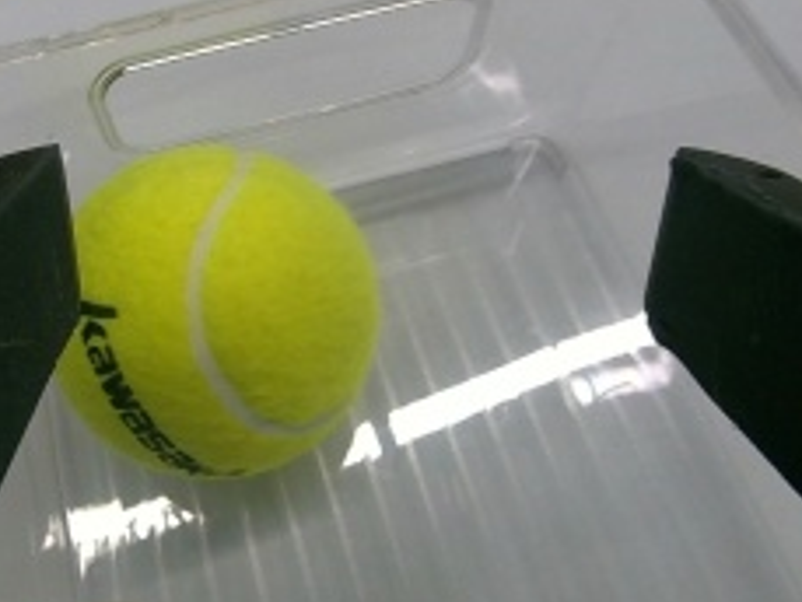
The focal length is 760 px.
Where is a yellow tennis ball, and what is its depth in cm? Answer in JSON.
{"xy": [218, 313], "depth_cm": 13.3}
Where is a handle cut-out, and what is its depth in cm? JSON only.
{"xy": [292, 64], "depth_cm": 23.3}
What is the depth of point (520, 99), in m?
0.23
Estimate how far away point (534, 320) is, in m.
0.20
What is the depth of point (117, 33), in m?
0.14
